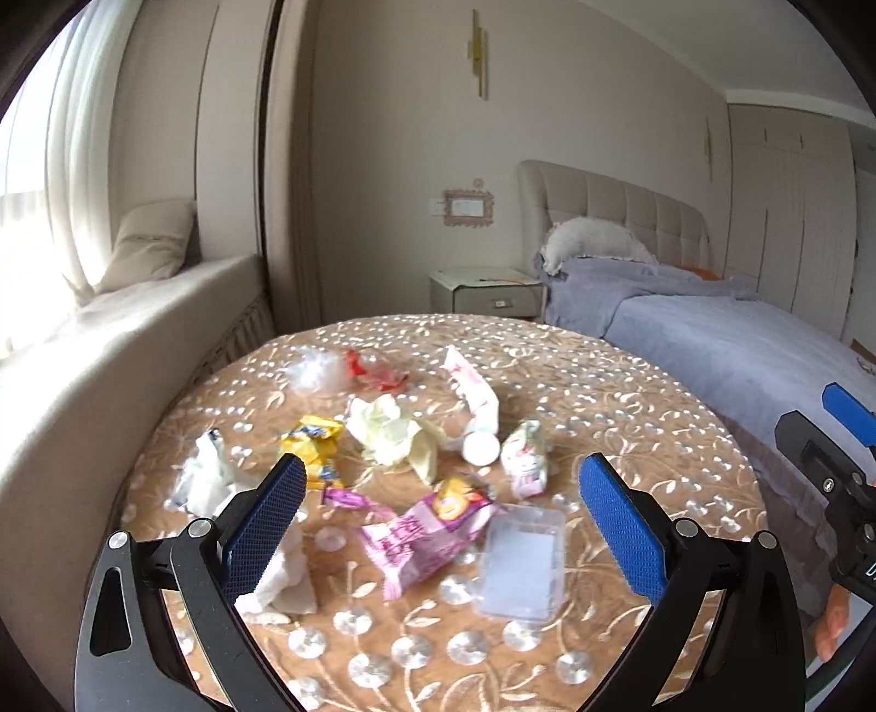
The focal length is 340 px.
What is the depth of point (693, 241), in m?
2.000
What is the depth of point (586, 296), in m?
1.272
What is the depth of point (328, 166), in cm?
132.4
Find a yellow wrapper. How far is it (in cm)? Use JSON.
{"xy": [313, 445], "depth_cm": 27.5}
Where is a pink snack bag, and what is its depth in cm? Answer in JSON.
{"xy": [424, 534], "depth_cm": 19.8}
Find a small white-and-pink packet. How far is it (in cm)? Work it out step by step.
Position in the image: (524, 457)
Endpoints: (502, 465), (547, 454)
Apparent size = sqrt((547 - 502)**2 + (465 - 454)**2) = 46 px
Physical size ~ 3.9 cm
Depth = focal length * physical size / apparent size = 340 * 3.9 / 46 = 28.8 cm
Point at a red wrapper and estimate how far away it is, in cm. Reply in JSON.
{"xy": [375, 368], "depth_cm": 41.4}
